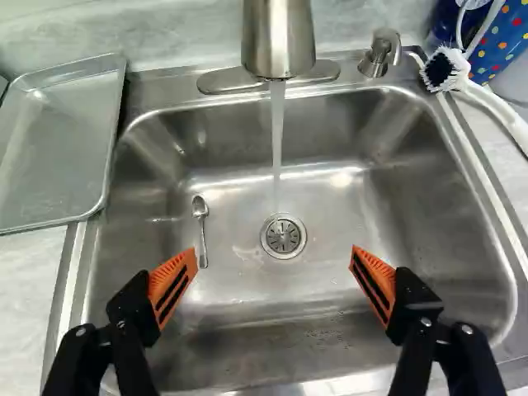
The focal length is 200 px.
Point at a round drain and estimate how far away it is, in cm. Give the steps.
Pixel: (283, 233)
Opposite edges: (283, 213), (283, 258)
Size in the image = 258 − 213 = 45 px
True size ≈ 11.0 cm
Distance from the camera = focal length × true size ÷ size in the image = 200 × 11.0 ÷ 45 = 48.9 cm
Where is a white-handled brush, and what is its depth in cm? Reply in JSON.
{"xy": [444, 73], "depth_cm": 30.7}
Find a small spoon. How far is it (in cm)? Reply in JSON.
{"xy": [200, 210], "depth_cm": 47.8}
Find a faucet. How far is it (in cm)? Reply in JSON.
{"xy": [382, 45], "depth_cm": 31.4}
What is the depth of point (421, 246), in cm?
37.9
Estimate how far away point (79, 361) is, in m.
0.09
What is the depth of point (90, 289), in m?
0.24
